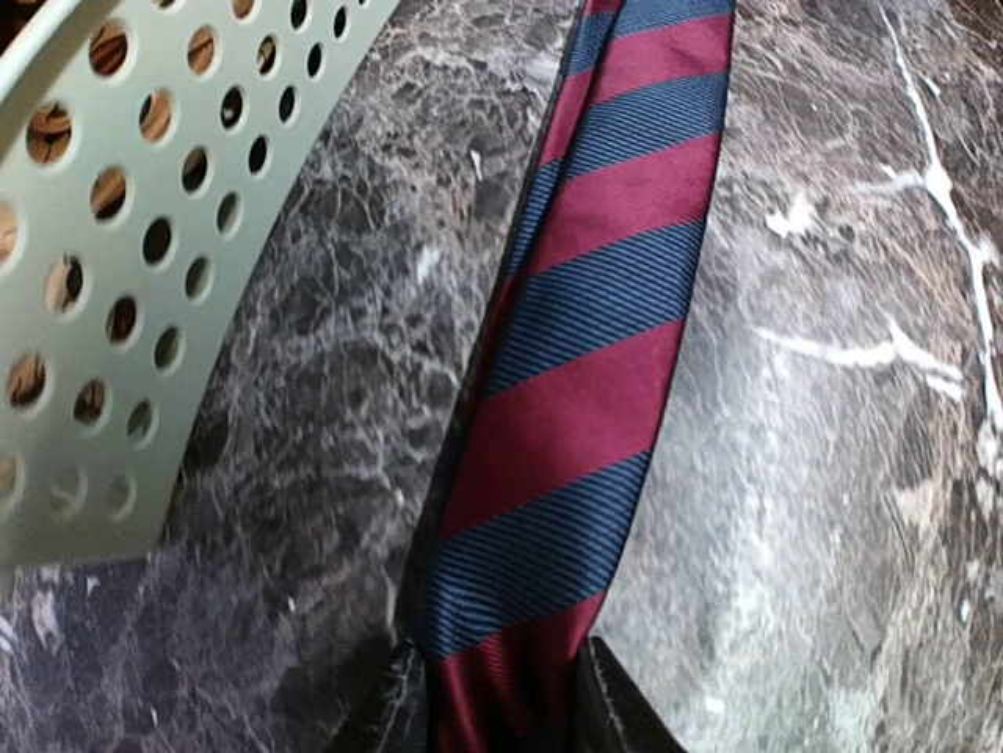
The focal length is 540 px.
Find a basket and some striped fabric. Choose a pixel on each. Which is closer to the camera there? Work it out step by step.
Basket: at (162, 121), depth ≈ 6.9 cm
Striped fabric: at (601, 270), depth ≈ 11.1 cm
Comparison: 6.9 < 11.1
Answer: basket
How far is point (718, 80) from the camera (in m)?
0.127
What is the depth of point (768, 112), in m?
0.129
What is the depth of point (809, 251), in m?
0.117
